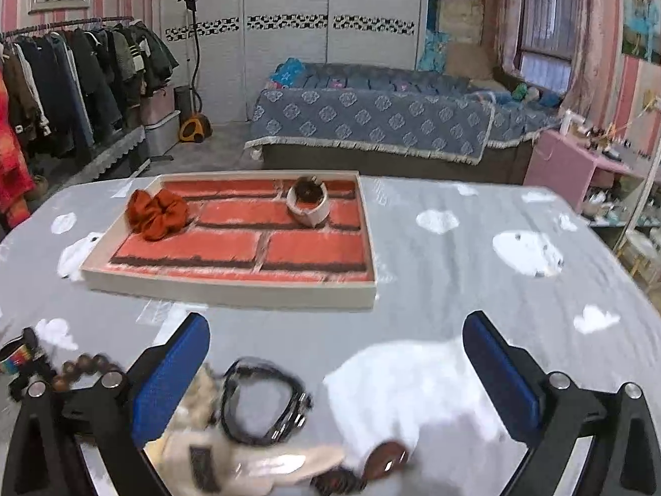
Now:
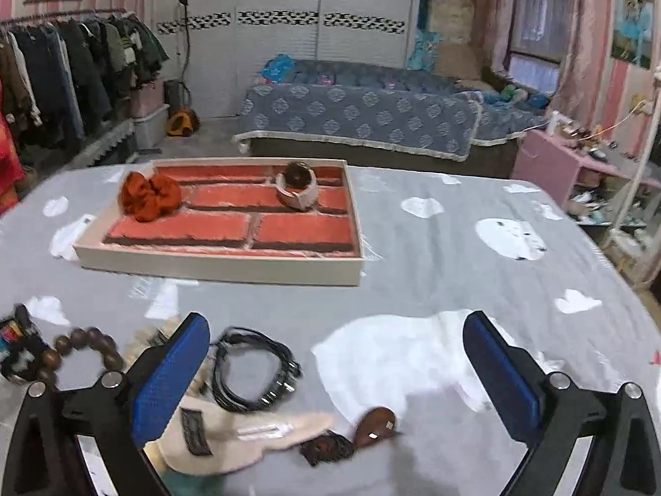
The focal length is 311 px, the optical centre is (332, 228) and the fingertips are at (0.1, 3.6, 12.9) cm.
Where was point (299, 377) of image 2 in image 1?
[310, 409]
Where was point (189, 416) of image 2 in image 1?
[197, 452]
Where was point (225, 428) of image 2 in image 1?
[234, 462]
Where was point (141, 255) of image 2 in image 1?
[149, 278]
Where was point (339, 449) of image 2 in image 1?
[349, 483]
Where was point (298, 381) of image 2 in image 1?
[309, 413]
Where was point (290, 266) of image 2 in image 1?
[302, 288]
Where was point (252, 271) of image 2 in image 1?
[262, 295]
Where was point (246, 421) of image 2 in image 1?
[256, 455]
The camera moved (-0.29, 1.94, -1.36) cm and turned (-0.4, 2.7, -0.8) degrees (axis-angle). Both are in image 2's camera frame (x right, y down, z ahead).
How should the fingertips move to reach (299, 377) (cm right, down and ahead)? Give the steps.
Match in image 1: (310, 409)
Lens distortion: too large to triangulate
Depth by eye ~ 21.8 cm
Right of the camera ~ -2.6 cm
Down from the camera ~ 11.4 cm
Offset = (right, down, depth) - fingertips = (-2.6, 11.4, 21.8) - (0.1, 3.6, 12.9) = (-2.7, 7.8, 8.9) cm
Between the fingers? no
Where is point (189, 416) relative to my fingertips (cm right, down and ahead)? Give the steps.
Match in image 1: (197, 452)
Lens distortion: too large to triangulate
Depth by eye ~ 14.8 cm
Right of the camera ~ -8.7 cm
Down from the camera ~ 11.4 cm
Offset = (right, down, depth) - fingertips = (-8.7, 11.4, 14.8) - (0.1, 3.6, 12.9) = (-8.8, 7.8, 1.9) cm
Between the fingers? no
